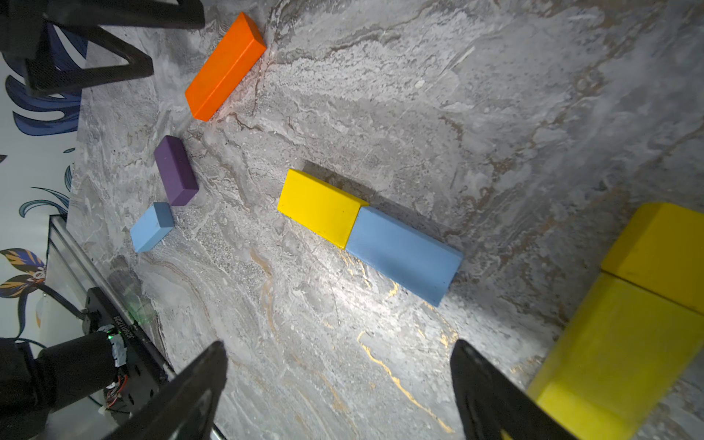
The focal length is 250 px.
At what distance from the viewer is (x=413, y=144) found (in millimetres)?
150

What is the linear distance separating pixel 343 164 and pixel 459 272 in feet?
0.316

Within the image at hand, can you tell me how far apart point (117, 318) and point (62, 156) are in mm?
317

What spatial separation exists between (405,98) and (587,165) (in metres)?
0.095

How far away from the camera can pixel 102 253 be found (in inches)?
14.00

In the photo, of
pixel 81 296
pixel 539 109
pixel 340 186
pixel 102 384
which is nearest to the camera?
pixel 539 109

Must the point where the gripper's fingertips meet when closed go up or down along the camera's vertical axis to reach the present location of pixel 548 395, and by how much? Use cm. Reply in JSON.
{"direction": "down", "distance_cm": 2.3}

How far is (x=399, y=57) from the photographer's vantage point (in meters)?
0.154

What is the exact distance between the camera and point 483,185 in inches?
5.21

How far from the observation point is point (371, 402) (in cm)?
16.3

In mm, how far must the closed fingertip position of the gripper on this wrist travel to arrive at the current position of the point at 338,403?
108

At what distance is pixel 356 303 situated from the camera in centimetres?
16.8

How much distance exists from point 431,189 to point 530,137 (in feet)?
0.169

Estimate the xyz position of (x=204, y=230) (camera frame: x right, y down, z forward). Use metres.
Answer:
(-0.134, 0.014, 0.242)

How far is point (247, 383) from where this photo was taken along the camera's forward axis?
0.713 ft

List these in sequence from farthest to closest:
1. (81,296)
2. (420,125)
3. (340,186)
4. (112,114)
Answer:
(81,296)
(112,114)
(340,186)
(420,125)

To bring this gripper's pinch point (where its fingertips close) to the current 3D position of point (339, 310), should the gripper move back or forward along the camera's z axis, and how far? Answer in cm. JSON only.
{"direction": "forward", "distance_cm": 7.8}

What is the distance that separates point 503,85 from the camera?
4.99 inches

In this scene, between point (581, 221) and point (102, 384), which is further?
point (102, 384)

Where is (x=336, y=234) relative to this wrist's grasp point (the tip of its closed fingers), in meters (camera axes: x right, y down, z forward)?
(-0.004, -0.040, 0.061)

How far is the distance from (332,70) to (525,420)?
191 millimetres

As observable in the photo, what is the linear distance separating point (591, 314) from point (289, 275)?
0.170 m

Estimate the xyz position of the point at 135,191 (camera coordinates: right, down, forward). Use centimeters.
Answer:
(-25.5, -2.7, 30.6)

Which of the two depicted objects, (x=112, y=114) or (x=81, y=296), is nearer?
(x=112, y=114)

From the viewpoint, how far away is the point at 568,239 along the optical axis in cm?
11.5

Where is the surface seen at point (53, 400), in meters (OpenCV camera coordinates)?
(-0.285, 0.172, 0.244)

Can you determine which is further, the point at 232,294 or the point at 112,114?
the point at 112,114
